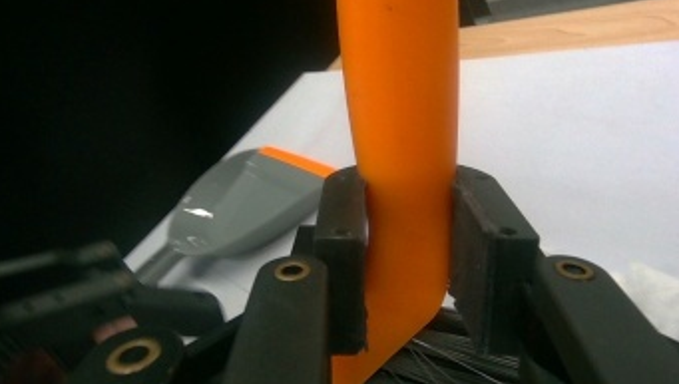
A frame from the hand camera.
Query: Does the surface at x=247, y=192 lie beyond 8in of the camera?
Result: yes
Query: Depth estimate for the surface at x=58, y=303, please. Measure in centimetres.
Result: 17.4cm
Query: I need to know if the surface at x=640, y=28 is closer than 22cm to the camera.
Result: no
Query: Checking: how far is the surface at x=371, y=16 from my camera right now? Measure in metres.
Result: 0.082m
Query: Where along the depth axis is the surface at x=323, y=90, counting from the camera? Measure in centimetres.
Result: 55.9cm
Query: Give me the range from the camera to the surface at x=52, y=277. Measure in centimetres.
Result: 18.6cm
